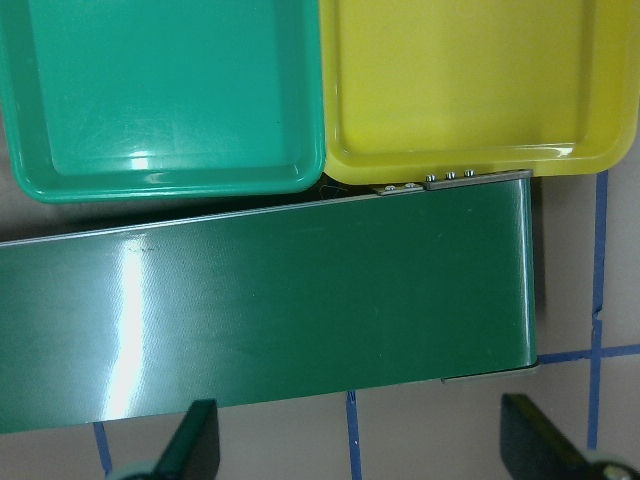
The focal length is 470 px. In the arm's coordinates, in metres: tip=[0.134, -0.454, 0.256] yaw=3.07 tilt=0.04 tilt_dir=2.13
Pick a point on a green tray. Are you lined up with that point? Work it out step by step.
Green tray: pixel (143, 97)
Spot straight below the gripper: (332, 280)
Offset right in the picture: about -0.151 m
Offset up in the picture: about 0.146 m
Picture right, in the arm's axes = (cos(yaw), sin(yaw)) = (cos(3.07), sin(3.07)) = (-0.997, 0.072)
Picture up, in the arm's axes = (-sin(yaw), cos(yaw)) = (-0.072, -0.997)
Move = offset right * picture right + offset up * picture up = -0.151 * (-0.997, 0.072) + 0.146 * (-0.072, -0.997) = (0.140, -0.156) m
Target = tip + move = (0.134, -0.454) + (0.140, -0.156) = (0.274, -0.610) m
Length of the move = sqrt(0.140^2 + (-0.156)^2) = 0.210 m
Lined up (within 0.02 m)? 0.210 >= 0.02, so no
